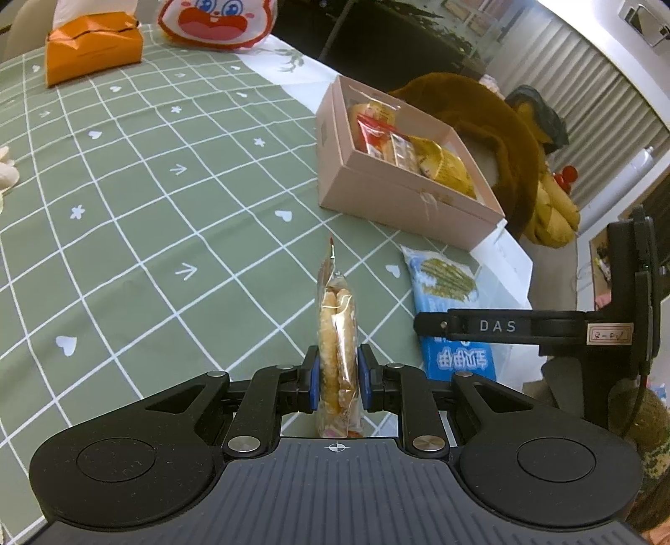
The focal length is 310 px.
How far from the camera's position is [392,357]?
0.24 metres

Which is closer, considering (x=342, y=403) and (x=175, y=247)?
(x=342, y=403)

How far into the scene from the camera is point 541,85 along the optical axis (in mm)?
3053

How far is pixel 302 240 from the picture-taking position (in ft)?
0.86

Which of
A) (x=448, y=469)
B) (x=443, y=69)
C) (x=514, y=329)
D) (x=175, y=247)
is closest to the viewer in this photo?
(x=448, y=469)

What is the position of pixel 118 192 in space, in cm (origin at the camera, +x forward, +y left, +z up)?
(20.8, 18.0, 7.0)

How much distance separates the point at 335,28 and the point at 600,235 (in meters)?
3.71

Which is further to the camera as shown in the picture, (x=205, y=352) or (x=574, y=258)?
(x=574, y=258)

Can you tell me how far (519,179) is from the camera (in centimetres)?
65.0

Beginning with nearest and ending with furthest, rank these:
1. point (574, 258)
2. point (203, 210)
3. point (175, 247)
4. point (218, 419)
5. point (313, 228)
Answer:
point (218, 419), point (175, 247), point (203, 210), point (313, 228), point (574, 258)

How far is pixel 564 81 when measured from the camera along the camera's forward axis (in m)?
2.79

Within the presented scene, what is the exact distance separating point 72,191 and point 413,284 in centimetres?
31.7

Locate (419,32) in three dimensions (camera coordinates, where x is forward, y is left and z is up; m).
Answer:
(1.534, -0.547, 1.598)

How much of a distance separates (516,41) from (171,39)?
4.79 meters

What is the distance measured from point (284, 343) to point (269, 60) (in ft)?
1.66

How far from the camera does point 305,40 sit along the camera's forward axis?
1.89 metres

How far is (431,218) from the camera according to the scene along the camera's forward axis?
1.031ft

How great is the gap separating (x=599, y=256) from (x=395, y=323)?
3807 mm

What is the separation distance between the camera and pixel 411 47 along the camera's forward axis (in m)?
1.63

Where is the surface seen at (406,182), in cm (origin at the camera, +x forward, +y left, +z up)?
(27.4, -6.5, 8.7)

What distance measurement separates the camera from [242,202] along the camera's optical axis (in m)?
0.26

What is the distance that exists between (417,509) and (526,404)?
0.157ft
